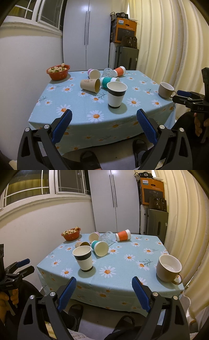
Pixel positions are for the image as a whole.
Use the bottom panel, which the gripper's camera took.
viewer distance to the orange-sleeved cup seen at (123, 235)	49 centimeters.
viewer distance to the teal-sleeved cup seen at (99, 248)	38 centimeters.
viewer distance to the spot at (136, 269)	30 centimeters.
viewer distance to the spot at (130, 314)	47 centimeters.
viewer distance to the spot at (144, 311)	30 centimeters.
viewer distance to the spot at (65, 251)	50 centimeters.
